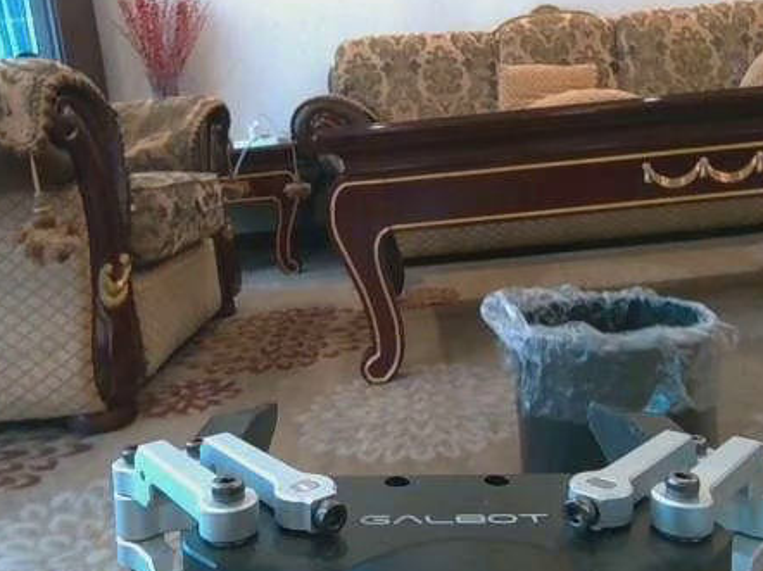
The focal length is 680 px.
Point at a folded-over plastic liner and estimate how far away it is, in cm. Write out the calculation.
Position in the image: (632, 347)
Endpoints: (509, 357), (723, 350)
Span in pixels = sqrt((723 - 509)^2 + (357 - 350)^2) = 214 px
Real span: about 21.4 cm
Distance = focal length * real span / span in pixels = 680 * 21.4 / 214 = 68.0 cm
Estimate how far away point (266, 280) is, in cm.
263.1
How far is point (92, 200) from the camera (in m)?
1.23
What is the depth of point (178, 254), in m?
1.67
